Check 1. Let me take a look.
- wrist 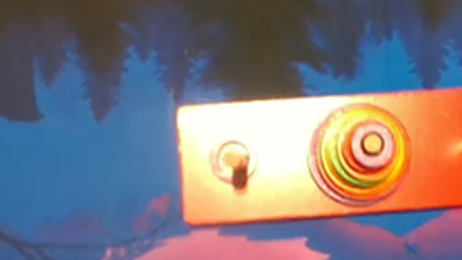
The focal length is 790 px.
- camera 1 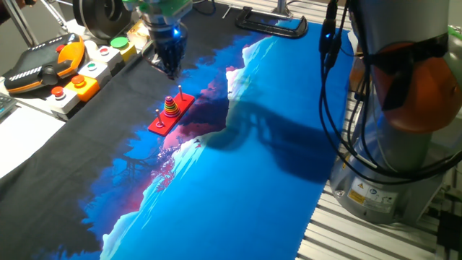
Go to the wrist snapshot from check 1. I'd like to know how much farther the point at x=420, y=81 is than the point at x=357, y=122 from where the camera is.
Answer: 5.7 centimetres
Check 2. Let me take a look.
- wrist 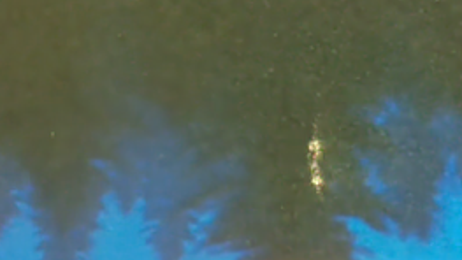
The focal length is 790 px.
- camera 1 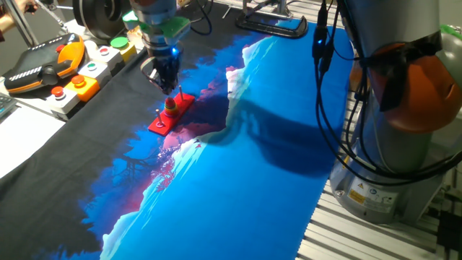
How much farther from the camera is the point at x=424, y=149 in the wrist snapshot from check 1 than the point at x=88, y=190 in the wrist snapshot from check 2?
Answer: 10.8 centimetres
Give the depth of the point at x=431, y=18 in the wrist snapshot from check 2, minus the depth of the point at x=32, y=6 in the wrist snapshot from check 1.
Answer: -14.2 centimetres
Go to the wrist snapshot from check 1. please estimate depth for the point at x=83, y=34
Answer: 42.0 centimetres
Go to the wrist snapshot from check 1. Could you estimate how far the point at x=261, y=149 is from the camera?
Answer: 40.0 centimetres
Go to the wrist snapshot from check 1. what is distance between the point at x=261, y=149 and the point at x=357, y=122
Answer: 6.4 centimetres
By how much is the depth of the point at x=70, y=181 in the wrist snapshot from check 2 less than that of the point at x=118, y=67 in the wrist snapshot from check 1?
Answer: 12.8 centimetres
